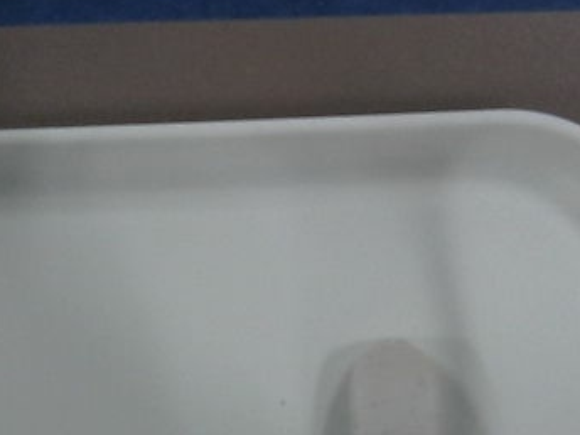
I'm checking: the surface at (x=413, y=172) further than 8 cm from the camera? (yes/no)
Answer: yes
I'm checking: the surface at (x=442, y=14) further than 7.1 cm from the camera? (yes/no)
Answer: yes
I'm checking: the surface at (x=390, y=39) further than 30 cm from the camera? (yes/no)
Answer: no
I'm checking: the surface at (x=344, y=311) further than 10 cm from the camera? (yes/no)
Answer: yes
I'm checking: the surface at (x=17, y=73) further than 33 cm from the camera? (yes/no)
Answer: no
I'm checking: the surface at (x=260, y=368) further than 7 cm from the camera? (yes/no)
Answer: yes
